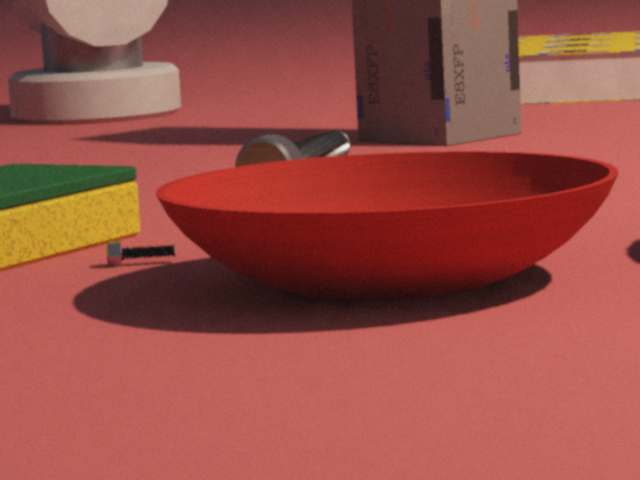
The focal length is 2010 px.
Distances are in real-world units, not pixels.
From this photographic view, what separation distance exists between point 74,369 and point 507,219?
0.15 meters

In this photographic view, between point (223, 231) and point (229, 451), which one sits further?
point (223, 231)

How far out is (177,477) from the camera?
48.0 cm

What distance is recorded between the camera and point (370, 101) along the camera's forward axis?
119.4 cm

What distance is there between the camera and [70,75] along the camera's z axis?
140.9cm

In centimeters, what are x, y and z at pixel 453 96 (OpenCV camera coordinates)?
(7.7, -8.3, 115.7)

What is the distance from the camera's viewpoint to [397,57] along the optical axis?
1173 millimetres

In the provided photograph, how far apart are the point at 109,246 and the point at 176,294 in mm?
75

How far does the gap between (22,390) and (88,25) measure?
33.54 inches

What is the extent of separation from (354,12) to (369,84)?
44 millimetres

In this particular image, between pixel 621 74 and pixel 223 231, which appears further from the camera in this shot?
pixel 621 74

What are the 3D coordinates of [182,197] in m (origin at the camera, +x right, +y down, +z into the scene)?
(-0.051, -0.016, 0.743)

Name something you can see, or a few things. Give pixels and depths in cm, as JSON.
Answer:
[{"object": "bolt", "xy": [120, 254], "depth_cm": 79.0}]

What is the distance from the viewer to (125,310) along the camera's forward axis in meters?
0.70

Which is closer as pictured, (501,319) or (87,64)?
(501,319)

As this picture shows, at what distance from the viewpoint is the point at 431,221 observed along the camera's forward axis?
645mm

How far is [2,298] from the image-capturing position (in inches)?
28.93

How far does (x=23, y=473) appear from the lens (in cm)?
49.1
